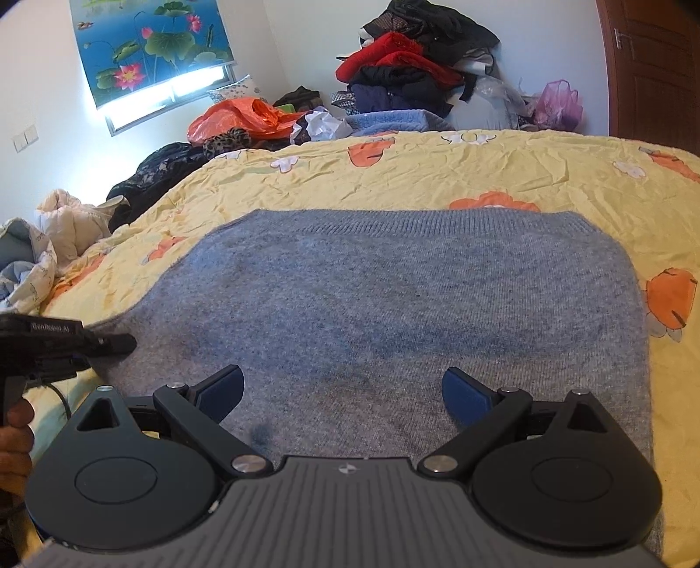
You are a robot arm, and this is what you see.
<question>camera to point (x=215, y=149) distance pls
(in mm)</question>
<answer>832</answer>
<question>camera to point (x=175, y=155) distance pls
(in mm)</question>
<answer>979</answer>
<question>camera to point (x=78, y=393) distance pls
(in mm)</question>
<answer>222</answer>
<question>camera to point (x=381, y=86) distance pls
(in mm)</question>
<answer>1434</answer>
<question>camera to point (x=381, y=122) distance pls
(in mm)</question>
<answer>851</answer>
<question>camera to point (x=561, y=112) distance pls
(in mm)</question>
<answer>1335</answer>
